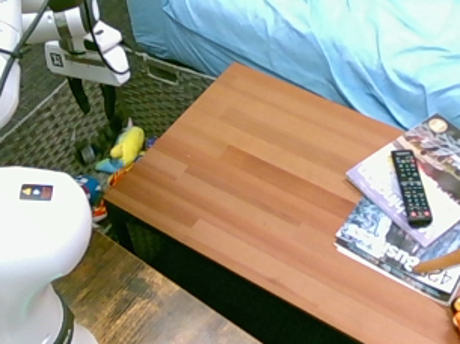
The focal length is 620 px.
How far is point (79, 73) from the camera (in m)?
1.289
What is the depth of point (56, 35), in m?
1.112
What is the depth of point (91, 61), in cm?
125.7
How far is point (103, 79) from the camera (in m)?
1.265
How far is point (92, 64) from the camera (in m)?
1.257
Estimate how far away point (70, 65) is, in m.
1.290
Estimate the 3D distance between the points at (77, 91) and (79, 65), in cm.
7.8
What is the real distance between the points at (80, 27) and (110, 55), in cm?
11.8
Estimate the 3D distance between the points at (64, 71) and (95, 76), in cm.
8.8
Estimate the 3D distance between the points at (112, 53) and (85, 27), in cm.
11.6
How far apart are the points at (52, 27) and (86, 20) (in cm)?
6.2
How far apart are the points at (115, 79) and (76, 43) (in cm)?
10.3
